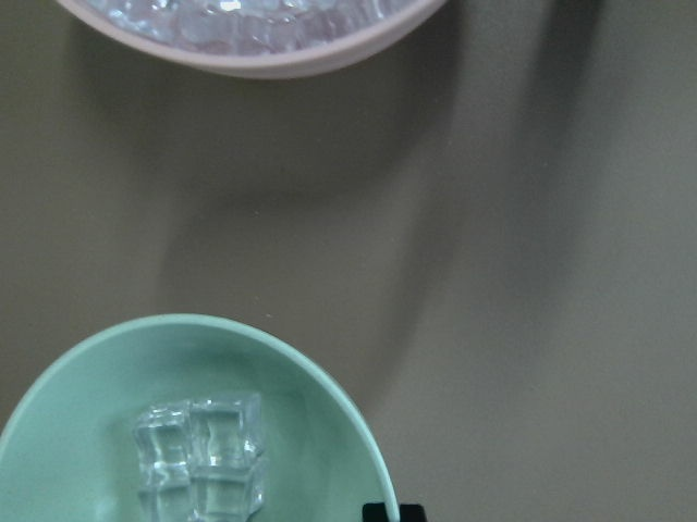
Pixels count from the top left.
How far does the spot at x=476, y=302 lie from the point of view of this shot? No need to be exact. 25 centimeters.
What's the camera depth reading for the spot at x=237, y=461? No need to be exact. 19 centimeters.
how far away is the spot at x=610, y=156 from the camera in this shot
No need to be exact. 25 centimeters.
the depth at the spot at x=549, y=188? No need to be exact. 25 centimeters.
